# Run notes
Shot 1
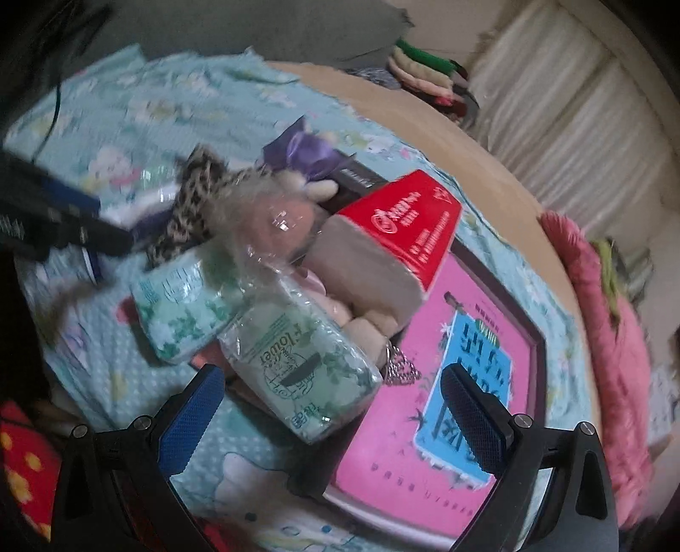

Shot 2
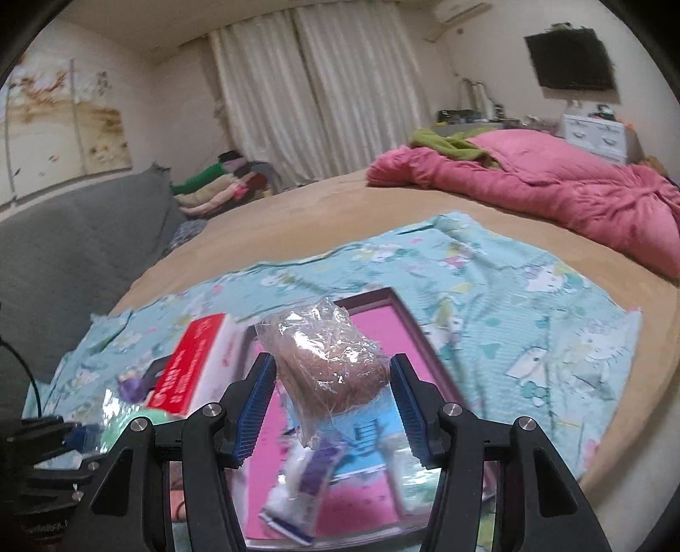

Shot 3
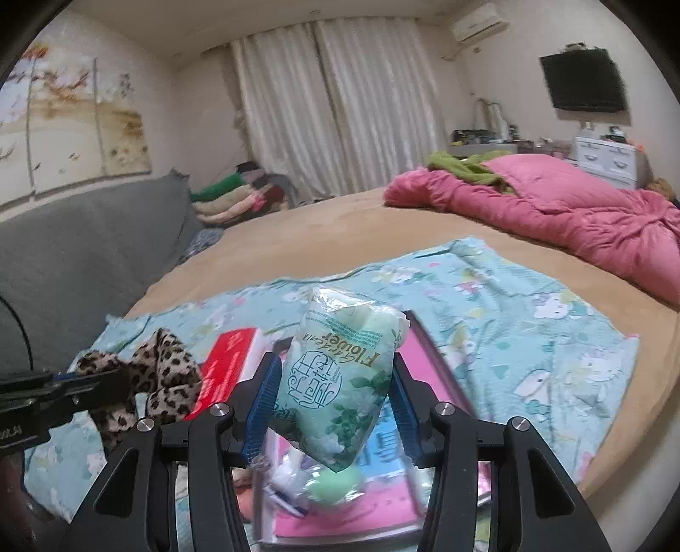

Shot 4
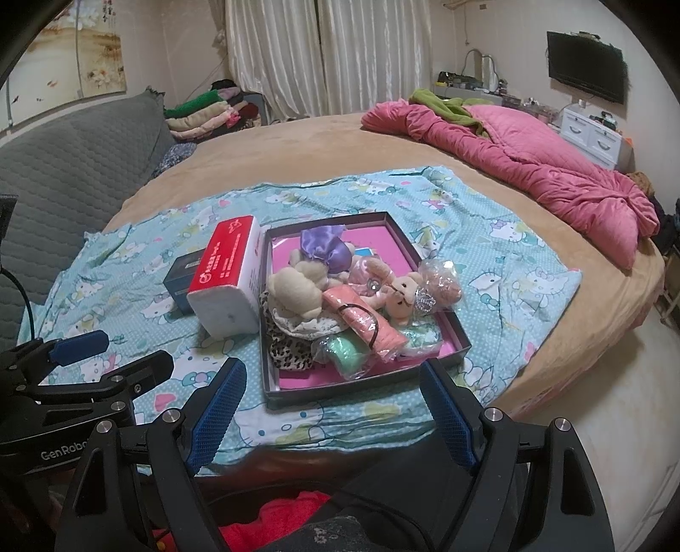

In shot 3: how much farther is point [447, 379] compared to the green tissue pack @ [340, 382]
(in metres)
Around 0.182 m.
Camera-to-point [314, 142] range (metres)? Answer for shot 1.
Around 0.180 m.
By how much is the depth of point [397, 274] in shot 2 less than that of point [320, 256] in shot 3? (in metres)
0.333 m.
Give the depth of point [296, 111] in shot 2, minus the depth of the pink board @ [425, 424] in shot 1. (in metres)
2.114 m.
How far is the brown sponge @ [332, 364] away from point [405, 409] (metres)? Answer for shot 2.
Around 0.035 m.
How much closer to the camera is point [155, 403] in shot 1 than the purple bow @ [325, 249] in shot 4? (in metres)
0.153 m.
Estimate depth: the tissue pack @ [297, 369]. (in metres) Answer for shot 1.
Around 0.120 m.
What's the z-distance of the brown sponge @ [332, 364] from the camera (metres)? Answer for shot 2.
Around 0.104 m.
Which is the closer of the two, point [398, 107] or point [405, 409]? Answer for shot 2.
Point [405, 409].
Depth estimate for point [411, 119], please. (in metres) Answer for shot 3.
Around 2.491 m.
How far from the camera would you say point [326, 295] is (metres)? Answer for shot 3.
Around 0.121 m.
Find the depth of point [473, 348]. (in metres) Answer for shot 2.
Around 0.270 m.
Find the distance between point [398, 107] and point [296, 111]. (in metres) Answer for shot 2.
Around 1.163 m.
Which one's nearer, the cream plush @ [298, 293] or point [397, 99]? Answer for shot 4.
The cream plush @ [298, 293].
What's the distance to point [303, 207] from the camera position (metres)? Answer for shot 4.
Around 0.575 m.
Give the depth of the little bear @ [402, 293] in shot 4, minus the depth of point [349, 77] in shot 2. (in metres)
-1.891 m.
